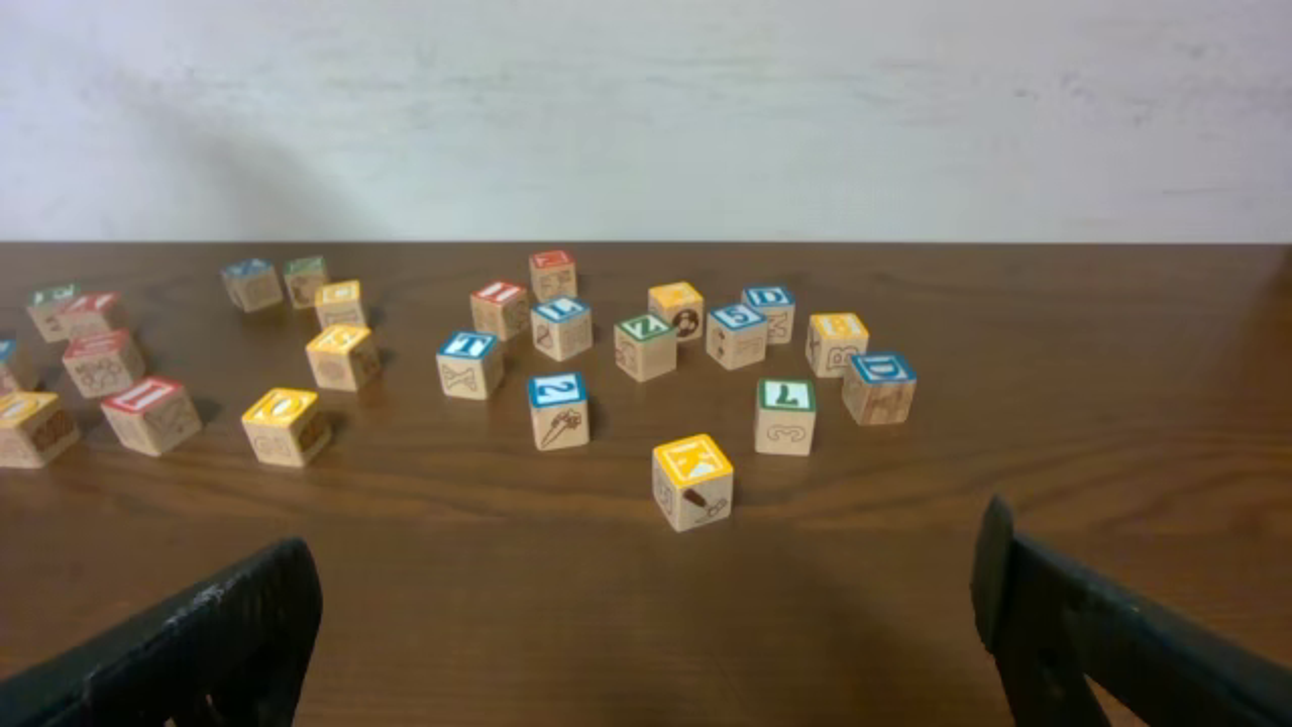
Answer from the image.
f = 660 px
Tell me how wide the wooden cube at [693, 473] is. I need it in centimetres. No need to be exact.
~4 centimetres
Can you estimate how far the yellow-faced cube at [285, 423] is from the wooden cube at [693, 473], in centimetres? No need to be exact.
~21 centimetres
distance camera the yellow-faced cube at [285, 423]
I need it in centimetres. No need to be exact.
~34 centimetres
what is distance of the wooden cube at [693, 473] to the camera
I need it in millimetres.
~304 millimetres
